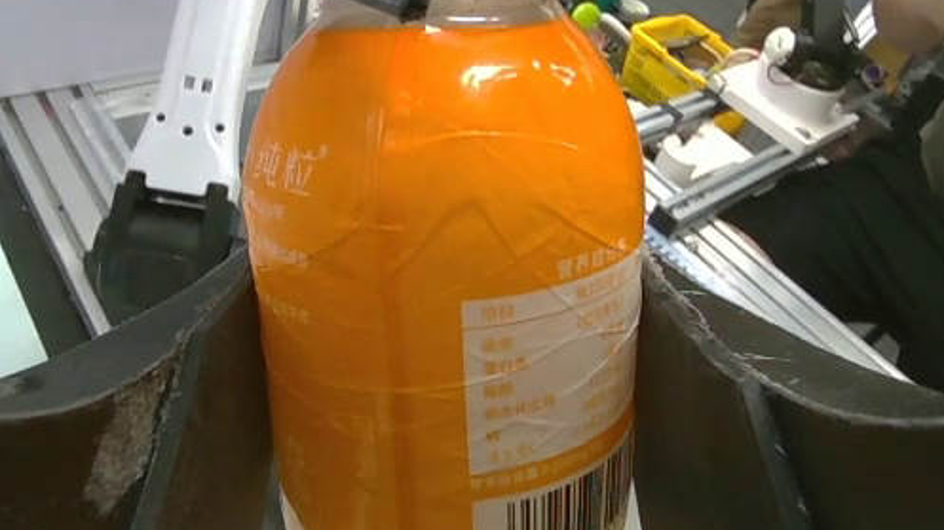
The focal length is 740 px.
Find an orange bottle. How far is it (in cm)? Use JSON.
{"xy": [447, 253], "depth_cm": 9.1}
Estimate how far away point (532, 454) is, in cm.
10.0
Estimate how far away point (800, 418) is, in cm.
6.7
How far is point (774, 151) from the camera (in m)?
0.893
